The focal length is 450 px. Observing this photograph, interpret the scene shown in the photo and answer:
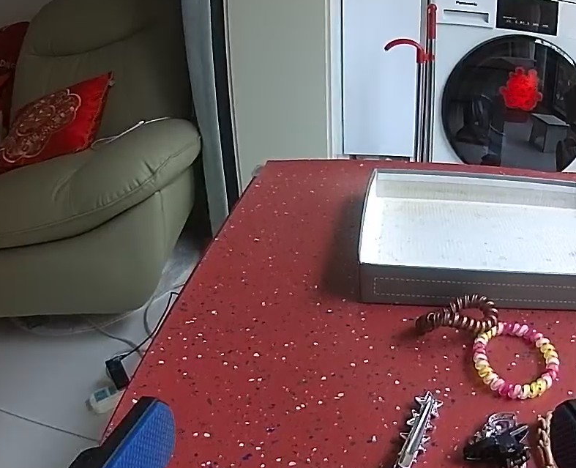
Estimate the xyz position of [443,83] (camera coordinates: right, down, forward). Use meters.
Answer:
(0.457, -0.467, 1.268)

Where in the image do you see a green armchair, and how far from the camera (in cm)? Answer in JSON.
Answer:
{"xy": [63, 209], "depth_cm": 96.5}

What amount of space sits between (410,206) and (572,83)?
1.08 m

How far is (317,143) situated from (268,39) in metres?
0.30

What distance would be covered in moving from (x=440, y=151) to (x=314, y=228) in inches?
40.62

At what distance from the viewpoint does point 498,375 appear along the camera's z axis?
26.7cm

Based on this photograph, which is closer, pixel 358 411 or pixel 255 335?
pixel 358 411

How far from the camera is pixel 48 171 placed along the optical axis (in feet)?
3.38

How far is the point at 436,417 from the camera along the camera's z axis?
0.24m

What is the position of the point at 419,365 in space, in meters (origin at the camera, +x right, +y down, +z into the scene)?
(0.088, 0.088, 0.287)

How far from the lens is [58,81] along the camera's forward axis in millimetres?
1450

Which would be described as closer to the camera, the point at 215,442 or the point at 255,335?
the point at 215,442

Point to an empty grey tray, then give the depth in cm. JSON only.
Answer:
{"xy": [517, 284], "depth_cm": 31.3}

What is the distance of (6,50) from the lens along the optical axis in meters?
1.76

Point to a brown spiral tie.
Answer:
[455,316]

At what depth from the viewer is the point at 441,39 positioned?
120.5 cm

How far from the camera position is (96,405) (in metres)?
0.99

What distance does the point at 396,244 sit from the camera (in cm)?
42.8

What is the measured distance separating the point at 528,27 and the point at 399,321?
121.7 cm

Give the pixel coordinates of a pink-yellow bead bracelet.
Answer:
(514, 362)

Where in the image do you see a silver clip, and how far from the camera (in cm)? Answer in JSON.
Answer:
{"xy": [416, 433], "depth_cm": 22.7}
